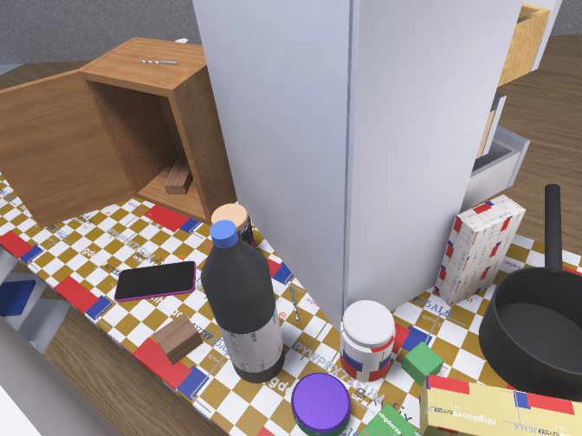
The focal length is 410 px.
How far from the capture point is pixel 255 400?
2.046 ft

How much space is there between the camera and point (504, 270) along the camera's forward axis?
2.510 ft

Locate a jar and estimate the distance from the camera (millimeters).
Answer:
(366, 340), 554 millimeters

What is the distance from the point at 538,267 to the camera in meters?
0.65

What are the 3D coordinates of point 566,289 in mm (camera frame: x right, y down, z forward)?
(419, 109, 660)

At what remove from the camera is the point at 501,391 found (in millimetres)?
547

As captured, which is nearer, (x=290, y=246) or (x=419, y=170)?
(x=419, y=170)

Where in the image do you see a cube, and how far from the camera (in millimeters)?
[422, 362], 612 millimeters

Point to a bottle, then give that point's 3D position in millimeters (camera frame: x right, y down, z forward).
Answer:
(243, 304), at (-57, 105, 486)

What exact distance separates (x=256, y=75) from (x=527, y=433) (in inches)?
21.81

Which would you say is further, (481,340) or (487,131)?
(481,340)

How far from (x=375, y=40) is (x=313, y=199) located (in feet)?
0.79

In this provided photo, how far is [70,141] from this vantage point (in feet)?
2.73

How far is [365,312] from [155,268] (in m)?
0.45

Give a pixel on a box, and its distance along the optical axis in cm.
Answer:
(477, 248), 62.0 cm

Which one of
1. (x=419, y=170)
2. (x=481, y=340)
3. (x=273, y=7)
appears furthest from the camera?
(x=481, y=340)

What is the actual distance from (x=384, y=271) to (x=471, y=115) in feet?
0.80

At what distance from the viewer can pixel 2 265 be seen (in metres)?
1.54

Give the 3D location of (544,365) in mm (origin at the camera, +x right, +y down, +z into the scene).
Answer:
(322, 189, 549)

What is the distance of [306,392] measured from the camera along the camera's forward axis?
594mm

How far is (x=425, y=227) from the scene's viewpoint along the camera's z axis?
601 millimetres
